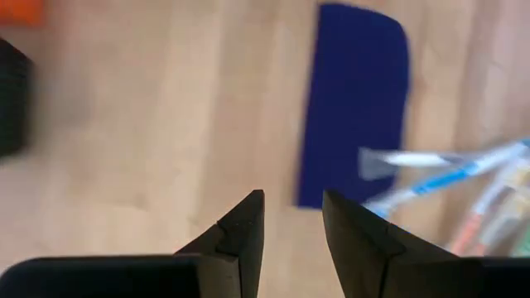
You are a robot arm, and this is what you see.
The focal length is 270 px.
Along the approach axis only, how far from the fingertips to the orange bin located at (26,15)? I'd say 15.3 centimetres.
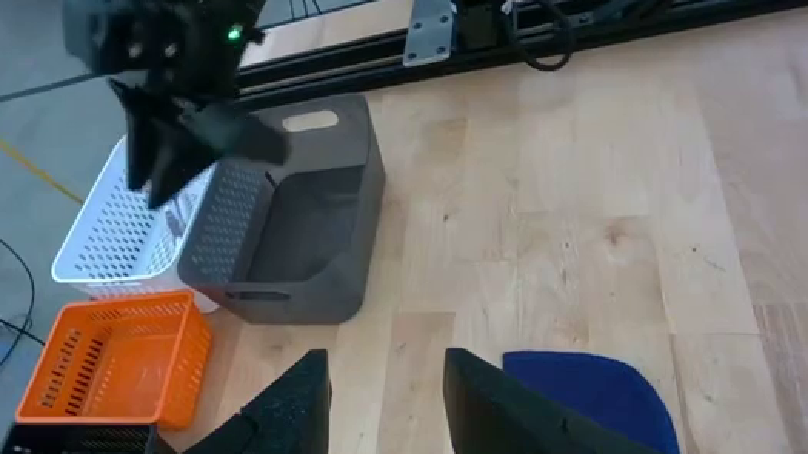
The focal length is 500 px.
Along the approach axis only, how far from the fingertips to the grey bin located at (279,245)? I'd say 36.6 centimetres.
